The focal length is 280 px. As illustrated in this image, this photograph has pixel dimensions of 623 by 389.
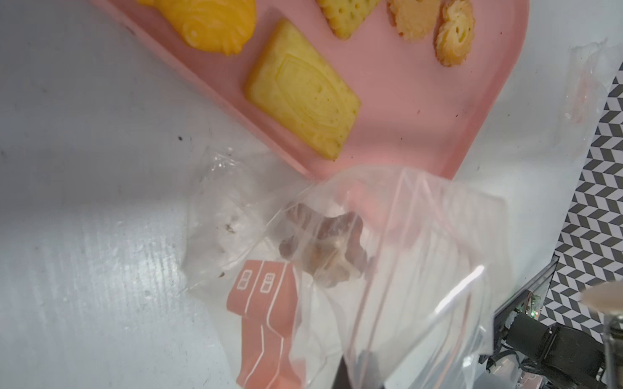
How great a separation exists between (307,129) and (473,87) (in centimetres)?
16.8

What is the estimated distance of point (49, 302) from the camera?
0.113 meters

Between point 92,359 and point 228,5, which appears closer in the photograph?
point 228,5

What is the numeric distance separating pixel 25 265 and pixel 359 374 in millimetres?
116

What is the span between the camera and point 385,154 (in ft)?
0.615

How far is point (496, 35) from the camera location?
0.220 metres

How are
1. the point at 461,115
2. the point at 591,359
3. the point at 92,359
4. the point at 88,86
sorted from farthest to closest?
the point at 591,359
the point at 461,115
the point at 92,359
the point at 88,86

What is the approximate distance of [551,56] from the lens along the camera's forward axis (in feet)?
0.983

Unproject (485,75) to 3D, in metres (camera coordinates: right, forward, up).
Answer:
(0.149, 0.227, 0.094)

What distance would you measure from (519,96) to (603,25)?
26.7 cm

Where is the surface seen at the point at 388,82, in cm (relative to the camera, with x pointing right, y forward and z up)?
(4.9, 17.1, 6.4)

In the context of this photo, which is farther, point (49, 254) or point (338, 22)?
point (338, 22)

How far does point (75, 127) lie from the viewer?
4.03 inches

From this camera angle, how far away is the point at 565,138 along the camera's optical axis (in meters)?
0.431

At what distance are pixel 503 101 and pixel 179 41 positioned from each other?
0.291 meters

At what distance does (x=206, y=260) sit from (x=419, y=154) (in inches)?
6.30

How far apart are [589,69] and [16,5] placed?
0.607 metres

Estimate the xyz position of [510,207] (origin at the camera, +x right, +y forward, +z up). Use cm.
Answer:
(27.3, 36.3, -1.7)

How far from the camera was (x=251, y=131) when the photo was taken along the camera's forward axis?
0.126m

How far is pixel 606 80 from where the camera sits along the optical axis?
18.05 inches

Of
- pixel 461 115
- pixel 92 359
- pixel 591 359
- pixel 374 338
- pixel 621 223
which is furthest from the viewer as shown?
pixel 621 223

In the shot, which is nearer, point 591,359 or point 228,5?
point 228,5

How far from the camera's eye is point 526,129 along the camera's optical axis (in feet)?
1.050
